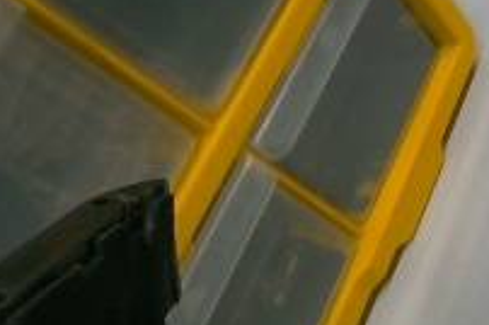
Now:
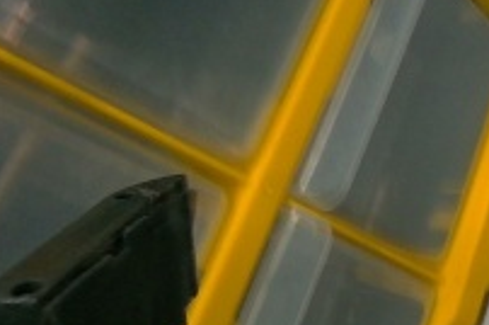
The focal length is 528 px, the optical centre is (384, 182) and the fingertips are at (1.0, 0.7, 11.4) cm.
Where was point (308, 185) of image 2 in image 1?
[261, 139]
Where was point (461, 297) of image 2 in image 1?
[376, 249]
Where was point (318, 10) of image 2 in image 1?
[279, 0]
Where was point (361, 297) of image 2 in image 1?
[295, 238]
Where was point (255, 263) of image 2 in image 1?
[213, 197]
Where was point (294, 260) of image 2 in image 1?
[244, 198]
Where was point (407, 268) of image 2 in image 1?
[335, 220]
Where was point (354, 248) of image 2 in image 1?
[293, 196]
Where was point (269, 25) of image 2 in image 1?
[239, 7]
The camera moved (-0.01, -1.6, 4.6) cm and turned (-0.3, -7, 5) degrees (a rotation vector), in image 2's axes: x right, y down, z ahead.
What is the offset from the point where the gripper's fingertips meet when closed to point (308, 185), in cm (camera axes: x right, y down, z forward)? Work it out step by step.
Match in image 1: (261, 139)
Lens distortion: small
Corrected for the turn = (261, 139) rotated by (0.3, 7, -5) degrees = (324, 145)
Shift in y = 145 - 185 = -40 px
Pixels from centre = 145 - 182 = -37 px
Depth = (focal length × move down - pixels from centre × move ahead) / shift = (528 × (-1.6) - (-37) × 4.6) / (-40) = (-844.8 - (-170.2)) / (-40) = -674.6 / (-40) = 16.9 cm
Right of the camera = (x - centre x) × depth / focal length = (308 - 384) × 16.9 / 528 = -2.4 cm
Down from the camera = (y - centre y) × depth / focal length = (185 - 182) × 16.9 / 528 = 0.1 cm
From the fingertips = (right, down, depth) - fingertips = (-2.4, 0.1, 16.9) - (1.0, 0.7, 11.4) = (-3.4, -0.6, 5.5) cm
Between the fingers? no
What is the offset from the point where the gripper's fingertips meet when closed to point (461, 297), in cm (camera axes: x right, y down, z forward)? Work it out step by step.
Match in image 1: (376, 249)
Lens distortion: small
Corrected for the turn = (376, 249) rotated by (0.3, 7, -5) degrees = (446, 244)
Shift in y = 244 - 297 = -53 px
Pixels from centre = 244 - 182 = 62 px
Depth = (focal length × move down - pixels from centre × move ahead) / shift = (528 × (-1.6) - 62 × 4.6) / (-53) = (-844.8 - 285.2) / (-53) = -1130 / (-53) = 21.3 cm
Right of the camera = (x - centre x) × depth / focal length = (461 - 384) × 21.3 / 528 = 3.1 cm
Down from the camera = (y - centre y) × depth / focal length = (297 - 182) × 21.3 / 528 = 4.6 cm
From the fingertips = (right, down, depth) - fingertips = (3.1, 4.6, 21.3) - (1.0, 0.7, 11.4) = (2.1, 3.9, 9.9) cm
Between the fingers? no
